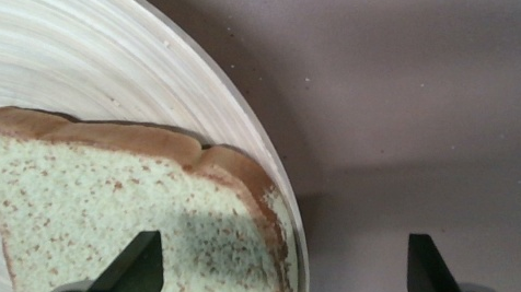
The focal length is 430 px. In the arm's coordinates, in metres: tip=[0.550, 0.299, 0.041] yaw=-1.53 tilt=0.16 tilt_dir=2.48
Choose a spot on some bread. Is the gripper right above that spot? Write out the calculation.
Bread: at (95, 197)
Going straight down, the gripper lands at: (289, 243)
Gap right in the image ≈ -0.076 m
Gap up in the image ≈ 0.018 m
Image right, in the arm's axes = (cos(yaw), sin(yaw)) = (cos(-1.53), sin(-1.53)) = (0.041, -0.999)
Image up, in the arm's axes = (-sin(yaw), cos(yaw)) = (0.999, 0.041)
Move = gap right × image right + gap up × image up = -0.076 × (0.041, -0.999) + 0.018 × (0.999, 0.041) = (0.015, 0.077) m
New position = tip + move = (0.550, 0.299) + (0.015, 0.077) = (0.565, 0.376) m
Length of the move = √(0.015² + 0.077²) = 0.078 m
Lined up (within 0.02 m)? 0.078 ≥ 0.02, so no
